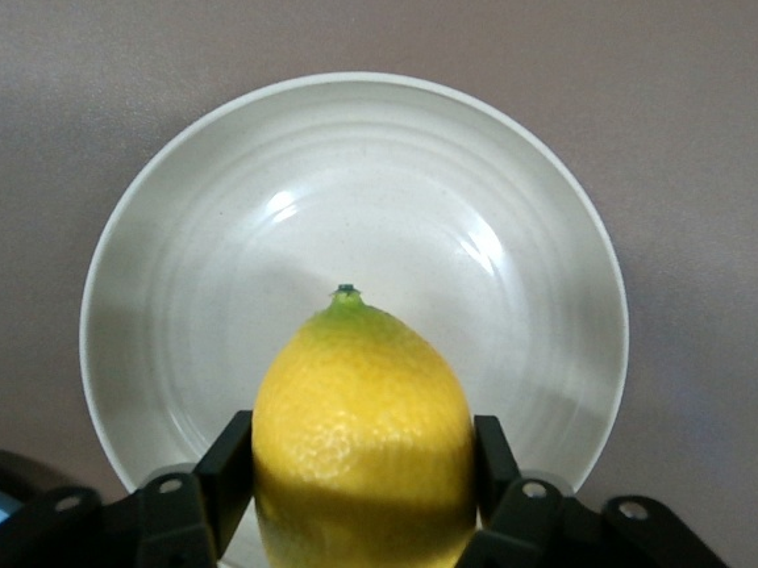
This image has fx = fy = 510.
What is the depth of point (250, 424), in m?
0.146
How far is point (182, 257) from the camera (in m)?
0.187
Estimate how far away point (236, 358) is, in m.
0.197
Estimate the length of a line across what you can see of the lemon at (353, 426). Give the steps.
Real size ≈ 5.9 cm
Endpoints: (253, 426), (471, 426)
Size in the image = 471 - 253 = 218 px
